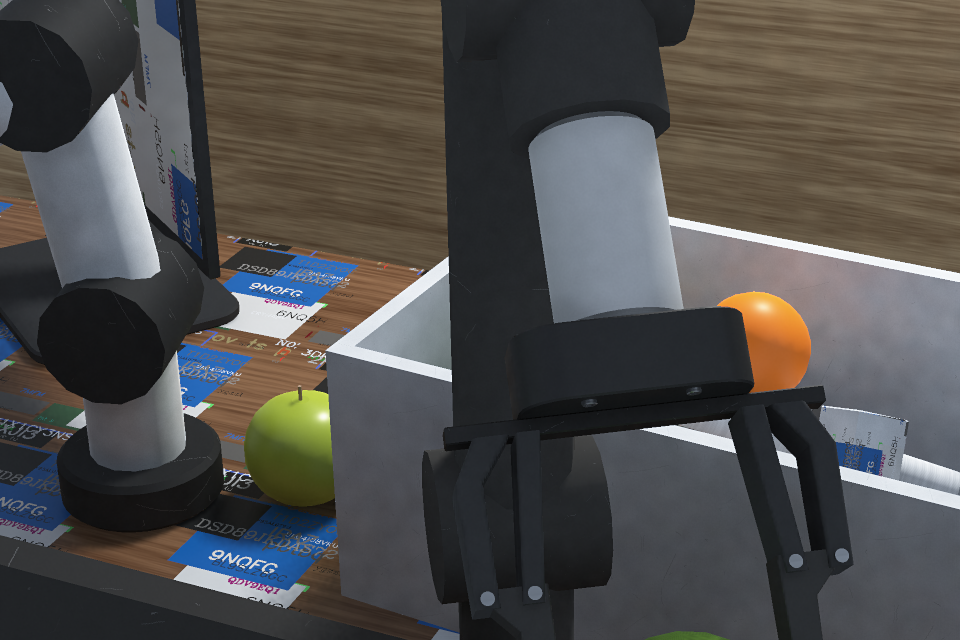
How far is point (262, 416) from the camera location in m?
1.234

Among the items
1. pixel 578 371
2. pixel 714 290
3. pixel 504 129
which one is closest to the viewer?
pixel 578 371

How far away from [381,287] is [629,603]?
1.814ft

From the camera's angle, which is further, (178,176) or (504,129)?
(178,176)

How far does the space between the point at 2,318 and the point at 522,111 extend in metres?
0.955

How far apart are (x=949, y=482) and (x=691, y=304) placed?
216 millimetres

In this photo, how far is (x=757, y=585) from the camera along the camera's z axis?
1007 mm

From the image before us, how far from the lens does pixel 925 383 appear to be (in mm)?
1192

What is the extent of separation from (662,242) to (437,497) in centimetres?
28.1

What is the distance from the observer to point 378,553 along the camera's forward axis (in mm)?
1136

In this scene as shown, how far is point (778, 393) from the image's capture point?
625 millimetres

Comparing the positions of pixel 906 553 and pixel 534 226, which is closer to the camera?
pixel 534 226

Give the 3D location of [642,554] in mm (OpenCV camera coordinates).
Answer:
(89, 128, 1037)

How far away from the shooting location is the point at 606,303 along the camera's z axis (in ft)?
2.014

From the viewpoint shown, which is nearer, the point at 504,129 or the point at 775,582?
the point at 775,582

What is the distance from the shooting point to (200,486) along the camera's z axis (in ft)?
4.071

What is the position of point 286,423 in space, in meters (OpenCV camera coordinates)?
(-0.124, 0.067, 1.221)

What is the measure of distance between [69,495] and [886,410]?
0.531m

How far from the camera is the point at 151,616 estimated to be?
0.841m

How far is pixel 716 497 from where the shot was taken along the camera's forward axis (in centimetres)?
99.7

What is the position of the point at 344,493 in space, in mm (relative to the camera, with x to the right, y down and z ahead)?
(-80, 103, 1129)

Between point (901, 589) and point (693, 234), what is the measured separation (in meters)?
0.337

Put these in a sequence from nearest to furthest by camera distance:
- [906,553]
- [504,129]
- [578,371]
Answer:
[578,371]
[504,129]
[906,553]
